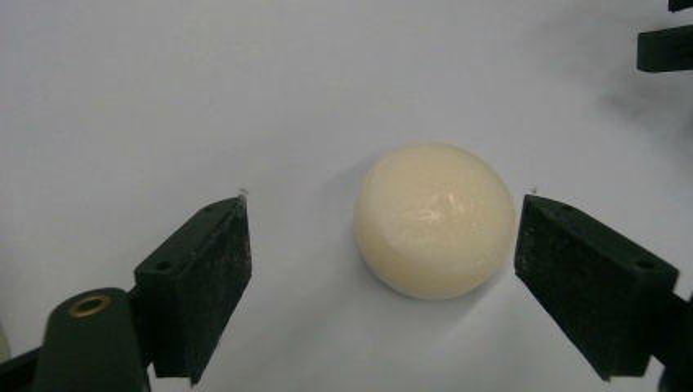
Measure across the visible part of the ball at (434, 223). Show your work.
Actual size ≈ 6.7 cm
Opposite edges: (434, 144), (434, 299)
Apparent size = 299 - 144 = 155 px
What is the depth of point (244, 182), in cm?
18.4
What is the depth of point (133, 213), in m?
0.171
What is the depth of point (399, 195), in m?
0.144
